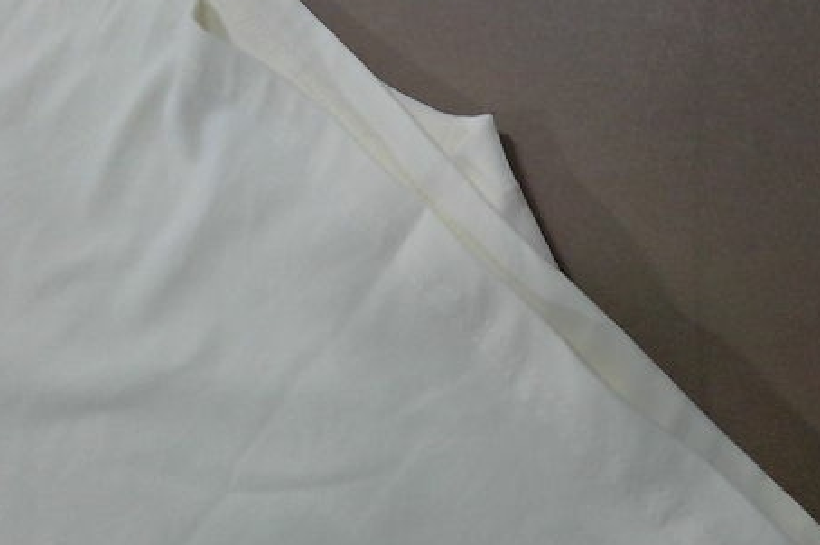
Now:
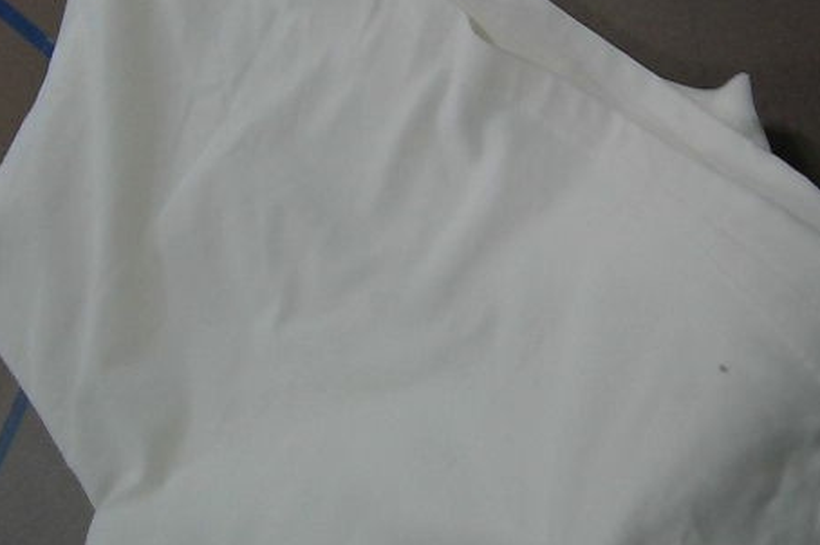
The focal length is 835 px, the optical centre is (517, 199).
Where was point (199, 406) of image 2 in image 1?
out of view
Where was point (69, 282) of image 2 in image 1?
out of view
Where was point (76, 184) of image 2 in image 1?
out of view
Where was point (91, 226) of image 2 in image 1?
out of view
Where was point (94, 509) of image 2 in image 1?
out of view
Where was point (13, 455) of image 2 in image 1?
out of view
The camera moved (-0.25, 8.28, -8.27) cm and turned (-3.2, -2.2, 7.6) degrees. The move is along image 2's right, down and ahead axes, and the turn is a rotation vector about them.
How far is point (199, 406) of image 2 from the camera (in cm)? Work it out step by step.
Same point in image 1: out of view, so can't triangulate
Depth: about 37.9 cm
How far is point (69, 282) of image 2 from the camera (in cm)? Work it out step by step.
Same point in image 1: out of view, so can't triangulate
Depth: about 41.7 cm
